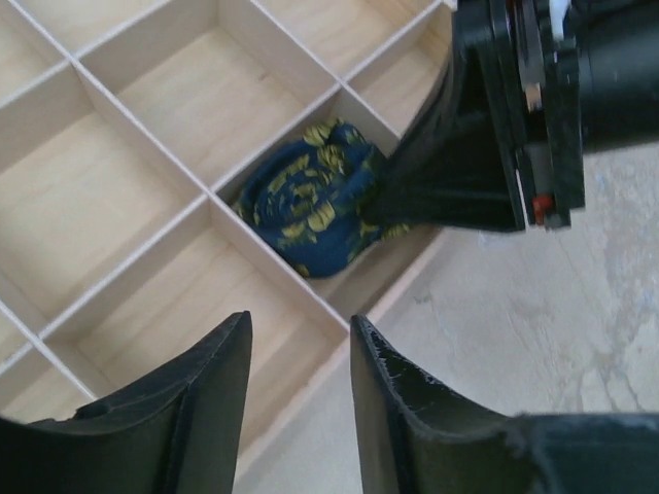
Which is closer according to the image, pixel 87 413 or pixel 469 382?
pixel 87 413

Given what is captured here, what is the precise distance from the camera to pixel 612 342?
12.84 inches

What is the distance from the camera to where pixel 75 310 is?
0.211 meters

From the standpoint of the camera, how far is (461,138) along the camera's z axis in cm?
17.9

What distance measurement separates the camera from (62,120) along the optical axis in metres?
0.270

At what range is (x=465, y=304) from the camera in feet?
1.014

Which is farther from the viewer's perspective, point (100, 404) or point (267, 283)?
point (267, 283)

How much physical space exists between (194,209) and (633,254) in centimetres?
33.3

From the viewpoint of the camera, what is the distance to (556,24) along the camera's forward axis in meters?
0.131

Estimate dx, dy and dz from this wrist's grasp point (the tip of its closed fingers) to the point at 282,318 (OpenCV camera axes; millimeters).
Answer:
(-19, 19, 129)

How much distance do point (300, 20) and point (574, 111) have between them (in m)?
0.256

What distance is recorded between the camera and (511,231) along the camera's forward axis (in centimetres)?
20.2

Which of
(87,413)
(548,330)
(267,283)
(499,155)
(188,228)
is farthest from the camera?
(548,330)

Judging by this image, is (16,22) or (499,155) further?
(16,22)

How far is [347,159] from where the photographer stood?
9.32 inches

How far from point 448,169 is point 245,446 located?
0.187 metres

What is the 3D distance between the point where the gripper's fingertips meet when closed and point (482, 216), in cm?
10.9

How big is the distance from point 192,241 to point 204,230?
10mm

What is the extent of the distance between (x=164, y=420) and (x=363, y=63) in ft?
0.875

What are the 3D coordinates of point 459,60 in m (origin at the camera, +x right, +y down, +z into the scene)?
(0.042, -0.060, 0.143)

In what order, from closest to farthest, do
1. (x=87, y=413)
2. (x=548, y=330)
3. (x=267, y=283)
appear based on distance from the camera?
(x=87, y=413)
(x=267, y=283)
(x=548, y=330)

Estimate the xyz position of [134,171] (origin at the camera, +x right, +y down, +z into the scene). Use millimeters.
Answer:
(-124, -48, 280)

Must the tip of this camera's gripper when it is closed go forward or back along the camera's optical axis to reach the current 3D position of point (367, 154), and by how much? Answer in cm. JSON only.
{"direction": "forward", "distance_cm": 8.3}

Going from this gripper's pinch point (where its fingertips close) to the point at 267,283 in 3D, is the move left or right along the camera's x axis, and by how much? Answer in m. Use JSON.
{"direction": "left", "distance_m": 0.029}

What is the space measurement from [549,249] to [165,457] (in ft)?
1.091

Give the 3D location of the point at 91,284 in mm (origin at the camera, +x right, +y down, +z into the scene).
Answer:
(-141, 22, 258)

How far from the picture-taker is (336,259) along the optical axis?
0.808 ft
